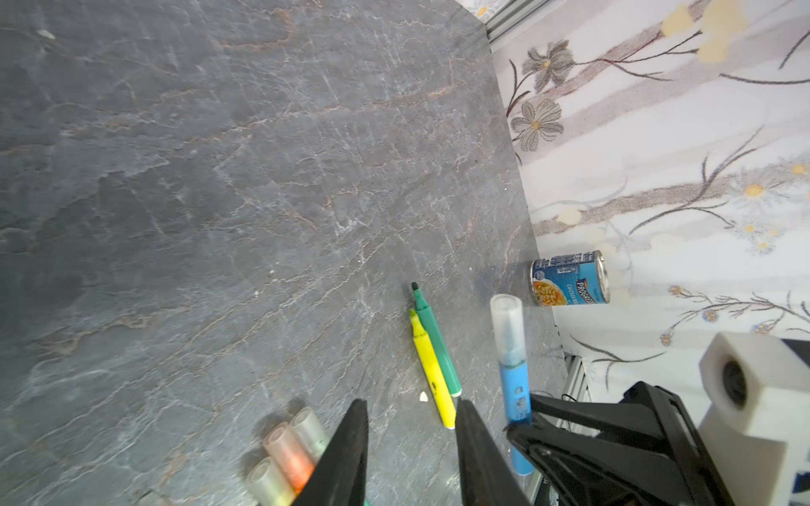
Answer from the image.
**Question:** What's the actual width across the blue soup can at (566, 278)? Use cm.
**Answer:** 8.0 centimetres

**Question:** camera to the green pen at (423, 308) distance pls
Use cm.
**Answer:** 27.8 centimetres

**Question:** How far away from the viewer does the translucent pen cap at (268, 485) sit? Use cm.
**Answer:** 15.7 centimetres

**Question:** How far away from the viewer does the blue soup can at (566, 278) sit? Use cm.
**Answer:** 47.6 centimetres

